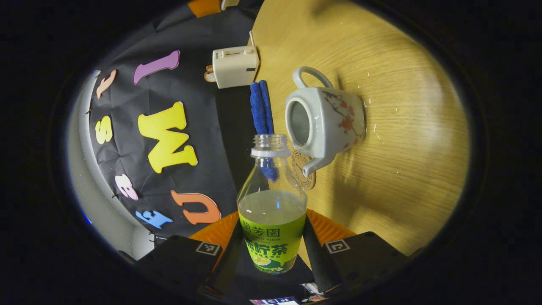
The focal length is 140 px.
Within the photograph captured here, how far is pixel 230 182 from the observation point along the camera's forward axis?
2.063ft

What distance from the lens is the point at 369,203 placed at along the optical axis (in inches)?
4.56

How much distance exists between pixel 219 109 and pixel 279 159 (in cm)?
54.7

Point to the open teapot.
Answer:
(324, 120)

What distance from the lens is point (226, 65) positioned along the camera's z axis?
30.5 cm

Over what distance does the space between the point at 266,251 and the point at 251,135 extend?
1.841 ft

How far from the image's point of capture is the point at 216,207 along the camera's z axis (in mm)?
645

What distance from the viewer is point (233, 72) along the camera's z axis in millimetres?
348

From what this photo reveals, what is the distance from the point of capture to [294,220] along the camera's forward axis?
9.2 cm

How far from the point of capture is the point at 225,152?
0.59 m

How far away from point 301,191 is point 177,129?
0.63 meters

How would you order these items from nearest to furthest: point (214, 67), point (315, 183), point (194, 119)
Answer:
point (315, 183) → point (214, 67) → point (194, 119)

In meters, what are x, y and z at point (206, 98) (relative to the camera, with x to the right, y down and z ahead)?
(-0.289, -0.282, 0.501)

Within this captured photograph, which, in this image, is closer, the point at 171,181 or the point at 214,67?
the point at 214,67

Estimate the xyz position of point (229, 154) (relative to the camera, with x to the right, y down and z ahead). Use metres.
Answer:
(-0.193, -0.004, 0.600)

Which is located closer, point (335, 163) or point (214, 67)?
point (335, 163)

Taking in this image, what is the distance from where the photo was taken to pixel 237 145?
602 mm

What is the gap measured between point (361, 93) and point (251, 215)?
6.29 inches
